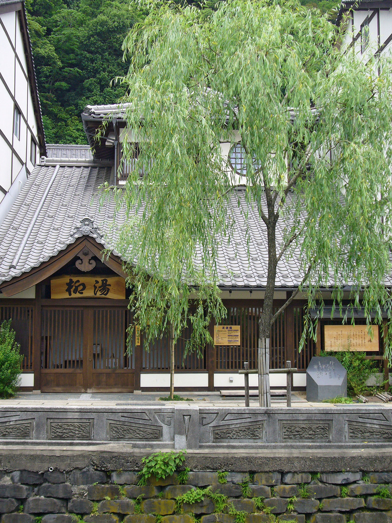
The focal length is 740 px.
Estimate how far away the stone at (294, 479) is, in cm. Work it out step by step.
Edge pixels: (282, 478), (311, 478)
Physical span ≈ 35.8 cm
Apparent span = 311 − 282 = 29 px
Depth = focal length × physical span ÷ apparent span = 740 × 35.8 ÷ 29 = 913.5 cm
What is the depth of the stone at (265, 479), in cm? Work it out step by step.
Edge pixels: (253, 479), (280, 478)
Physical span ≈ 34.1 cm
Apparent span = √((280 − 253)² + (479 − 478)²) = 27 px
Depth = focal length × physical span ÷ apparent span = 740 × 34.1 ÷ 27 = 934.6 cm
